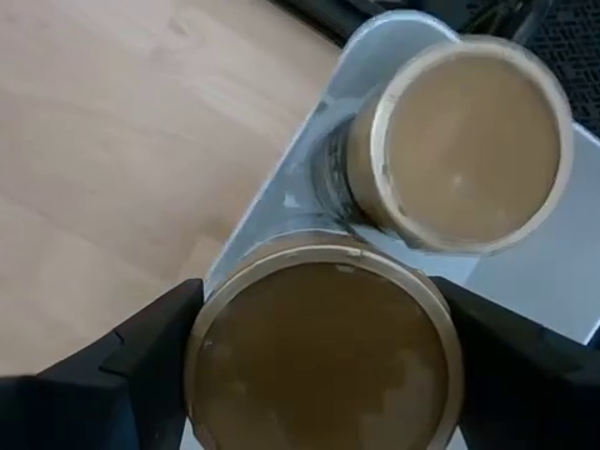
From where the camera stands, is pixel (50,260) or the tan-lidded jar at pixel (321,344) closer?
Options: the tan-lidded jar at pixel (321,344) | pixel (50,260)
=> the tan-lidded jar at pixel (321,344)
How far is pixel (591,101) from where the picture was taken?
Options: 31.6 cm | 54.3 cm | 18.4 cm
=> 54.3 cm
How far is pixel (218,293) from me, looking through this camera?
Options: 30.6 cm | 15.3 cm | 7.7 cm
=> 7.7 cm
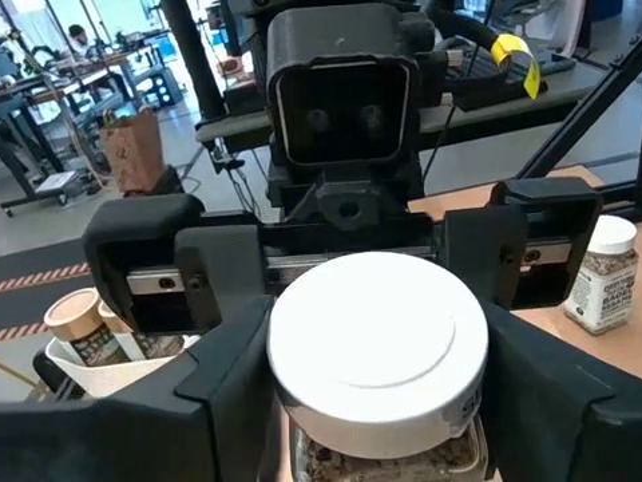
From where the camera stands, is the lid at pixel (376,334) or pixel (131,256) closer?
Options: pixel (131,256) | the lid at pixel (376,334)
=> the lid at pixel (376,334)
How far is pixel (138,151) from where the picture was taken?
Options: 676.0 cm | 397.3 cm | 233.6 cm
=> 233.6 cm
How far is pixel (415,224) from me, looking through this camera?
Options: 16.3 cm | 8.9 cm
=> 16.3 cm
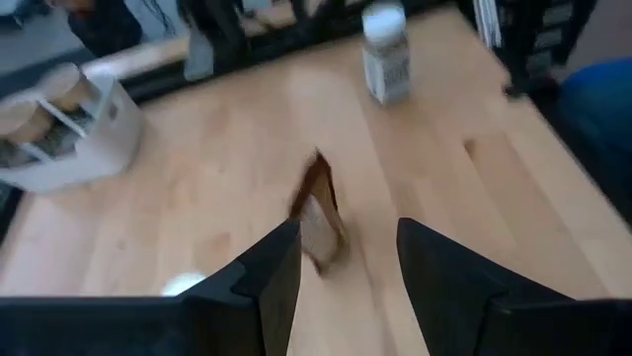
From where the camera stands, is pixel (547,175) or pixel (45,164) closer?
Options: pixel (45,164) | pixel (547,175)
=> pixel (547,175)
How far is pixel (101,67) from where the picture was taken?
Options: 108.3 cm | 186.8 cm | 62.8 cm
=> 62.8 cm
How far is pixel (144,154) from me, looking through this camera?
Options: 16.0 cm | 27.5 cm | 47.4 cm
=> 47.4 cm
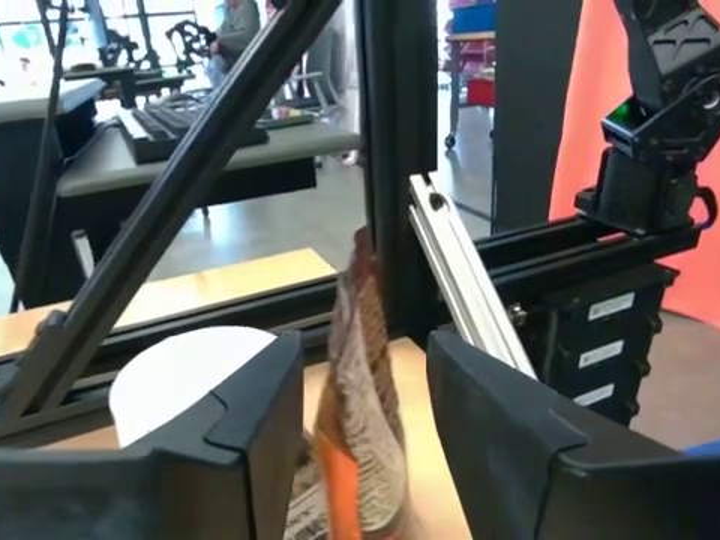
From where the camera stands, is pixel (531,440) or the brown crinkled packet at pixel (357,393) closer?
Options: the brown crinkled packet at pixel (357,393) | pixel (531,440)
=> pixel (531,440)
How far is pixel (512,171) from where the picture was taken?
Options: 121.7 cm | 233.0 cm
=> 233.0 cm
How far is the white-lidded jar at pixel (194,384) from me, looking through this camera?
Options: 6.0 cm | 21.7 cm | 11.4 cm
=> 11.4 cm
